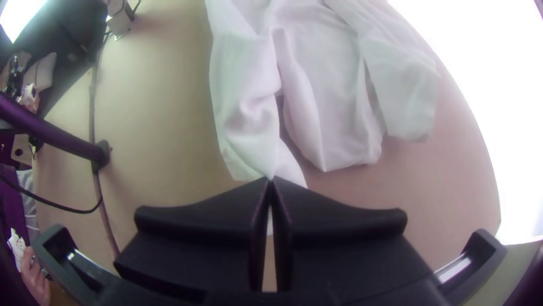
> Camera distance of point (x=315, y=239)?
Roughly 3.8 cm
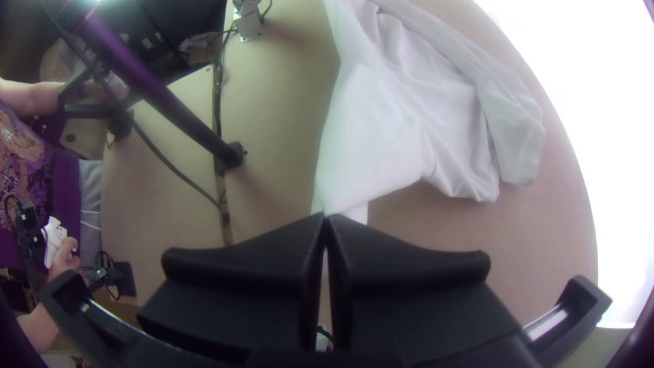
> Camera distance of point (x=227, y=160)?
Roughly 35.9 cm
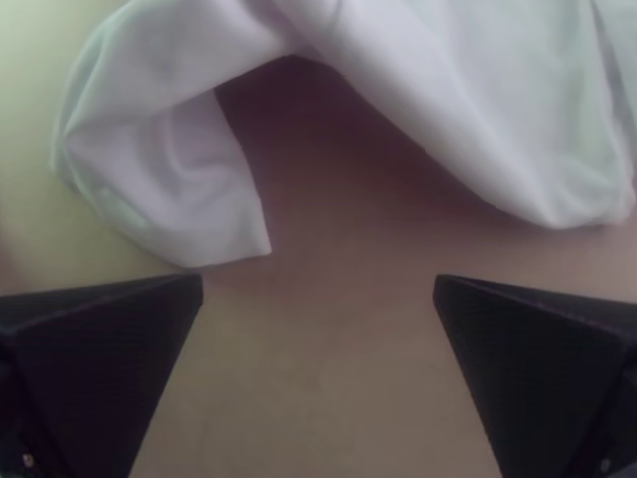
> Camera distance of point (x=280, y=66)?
Roughly 19.0 cm
